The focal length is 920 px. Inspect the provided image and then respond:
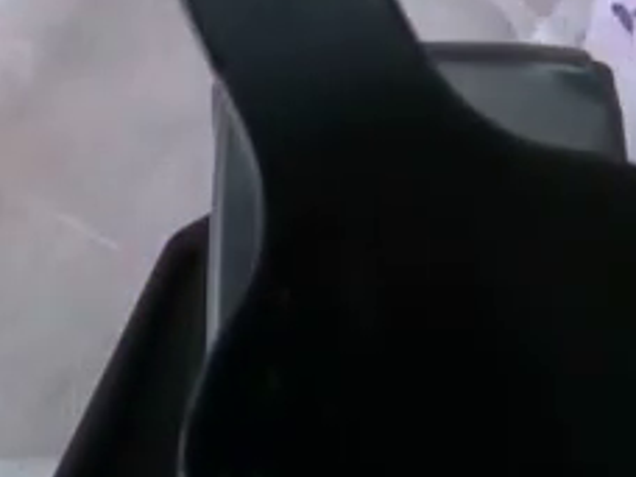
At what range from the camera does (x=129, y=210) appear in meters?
0.24

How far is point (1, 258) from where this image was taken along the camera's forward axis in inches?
9.82

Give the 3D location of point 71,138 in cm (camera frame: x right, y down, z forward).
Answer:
(-6.9, -2.8, 25.3)

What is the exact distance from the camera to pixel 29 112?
0.843ft

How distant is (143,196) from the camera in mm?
245

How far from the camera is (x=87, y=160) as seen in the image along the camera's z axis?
251mm

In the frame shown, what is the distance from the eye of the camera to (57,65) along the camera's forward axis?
0.848ft

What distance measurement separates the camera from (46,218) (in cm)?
25.0

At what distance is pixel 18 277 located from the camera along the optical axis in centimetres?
24.8

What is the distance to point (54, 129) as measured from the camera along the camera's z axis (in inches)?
10.03

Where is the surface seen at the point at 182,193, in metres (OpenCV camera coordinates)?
(-0.036, -0.012, 0.244)
